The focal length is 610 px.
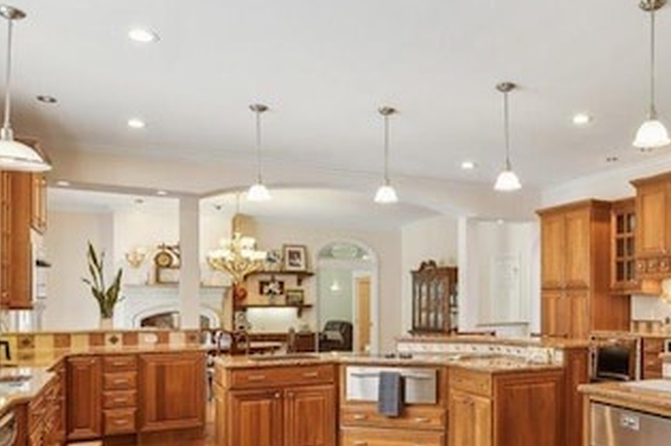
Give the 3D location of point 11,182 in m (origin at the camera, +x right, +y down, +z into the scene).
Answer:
(-2.31, -0.24, 5.12)

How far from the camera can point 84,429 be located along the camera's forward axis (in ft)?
19.3

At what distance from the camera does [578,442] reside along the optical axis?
13.9ft

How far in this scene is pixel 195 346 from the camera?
20.7 feet

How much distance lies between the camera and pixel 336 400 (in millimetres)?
4856

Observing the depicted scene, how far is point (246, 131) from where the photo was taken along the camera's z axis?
568cm

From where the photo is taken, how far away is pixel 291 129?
5554 millimetres

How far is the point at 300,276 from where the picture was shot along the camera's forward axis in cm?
1129

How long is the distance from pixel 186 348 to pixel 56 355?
1100 mm

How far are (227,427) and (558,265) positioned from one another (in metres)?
4.08

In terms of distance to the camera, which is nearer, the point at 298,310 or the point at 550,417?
the point at 550,417

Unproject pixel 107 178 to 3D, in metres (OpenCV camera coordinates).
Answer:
(-2.03, -0.36, 6.28)

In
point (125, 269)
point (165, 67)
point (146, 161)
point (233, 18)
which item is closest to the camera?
point (233, 18)

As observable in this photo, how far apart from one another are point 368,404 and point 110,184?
10.8 feet

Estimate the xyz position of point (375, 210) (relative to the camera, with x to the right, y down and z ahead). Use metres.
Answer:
(0.68, -0.17, 9.87)

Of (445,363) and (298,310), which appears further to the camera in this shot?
(298,310)

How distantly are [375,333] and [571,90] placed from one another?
748 cm

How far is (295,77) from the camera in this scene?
172 inches

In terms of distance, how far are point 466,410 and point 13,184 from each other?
12.3 feet

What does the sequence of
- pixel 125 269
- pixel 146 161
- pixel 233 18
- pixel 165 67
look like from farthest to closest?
1. pixel 125 269
2. pixel 146 161
3. pixel 165 67
4. pixel 233 18

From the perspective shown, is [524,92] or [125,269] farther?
[125,269]

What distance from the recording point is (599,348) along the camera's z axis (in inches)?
197

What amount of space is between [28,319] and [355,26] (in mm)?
5539
